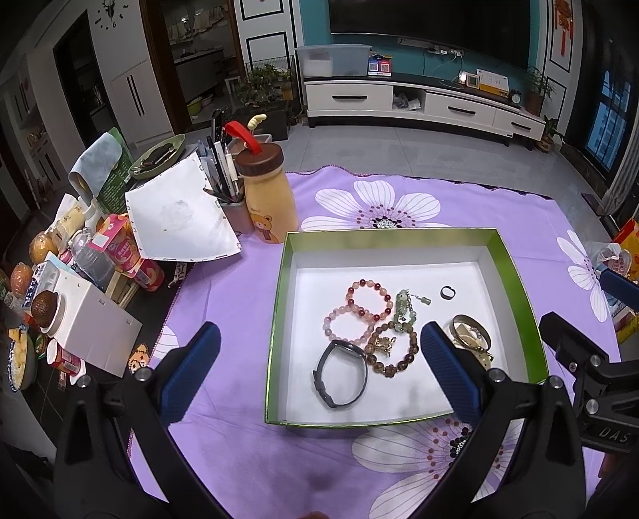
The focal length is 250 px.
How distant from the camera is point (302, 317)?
0.954ft

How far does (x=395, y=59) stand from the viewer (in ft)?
4.545

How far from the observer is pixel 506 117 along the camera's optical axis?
4.182 ft

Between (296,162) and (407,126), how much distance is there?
0.912 m

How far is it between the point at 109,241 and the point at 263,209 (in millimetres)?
223

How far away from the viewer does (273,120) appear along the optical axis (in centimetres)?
145.9

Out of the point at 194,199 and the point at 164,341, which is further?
the point at 194,199

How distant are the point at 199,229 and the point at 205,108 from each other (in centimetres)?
319.3

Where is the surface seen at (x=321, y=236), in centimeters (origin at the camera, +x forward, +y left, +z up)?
(28.8, -0.2, 1.9)

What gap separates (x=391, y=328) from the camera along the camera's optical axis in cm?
27.2

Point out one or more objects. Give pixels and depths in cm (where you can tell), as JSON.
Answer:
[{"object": "green-rimmed box", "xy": [512, 272], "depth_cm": 23.0}, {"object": "small ring", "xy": [447, 292]}, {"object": "black band", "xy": [342, 373]}]

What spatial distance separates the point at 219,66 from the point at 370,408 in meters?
3.978

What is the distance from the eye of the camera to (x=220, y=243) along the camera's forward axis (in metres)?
0.330

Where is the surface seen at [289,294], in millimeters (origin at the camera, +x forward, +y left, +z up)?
(282, 35, -49)

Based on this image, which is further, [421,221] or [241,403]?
[421,221]

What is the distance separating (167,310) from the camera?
310mm

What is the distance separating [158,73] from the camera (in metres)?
1.457

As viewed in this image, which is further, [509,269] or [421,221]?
[421,221]
